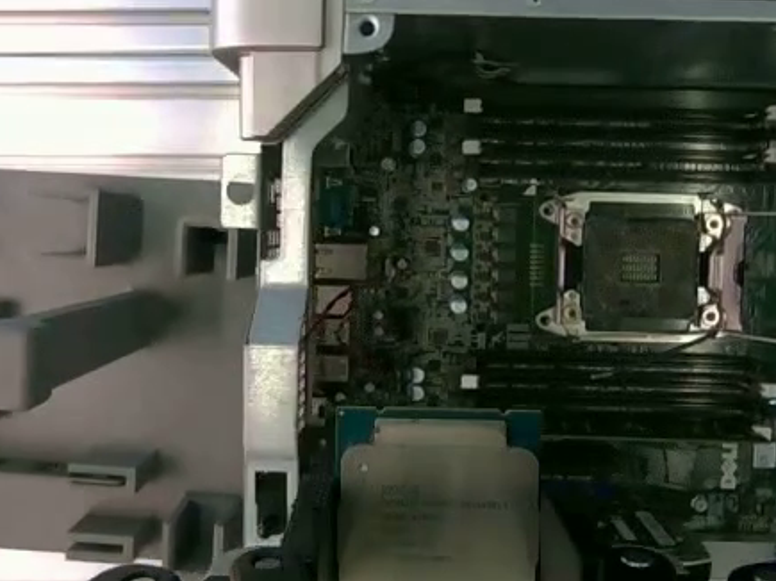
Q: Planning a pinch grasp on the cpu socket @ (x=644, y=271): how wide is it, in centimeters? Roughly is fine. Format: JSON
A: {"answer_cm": 9}
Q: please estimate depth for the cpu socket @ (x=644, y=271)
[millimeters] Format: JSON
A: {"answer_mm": 358}
